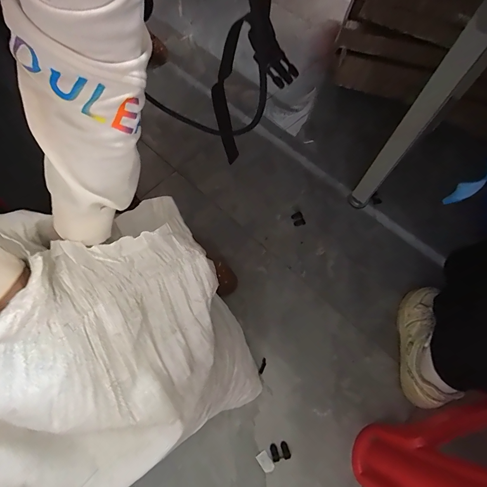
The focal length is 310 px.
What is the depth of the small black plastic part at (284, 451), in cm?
61.9
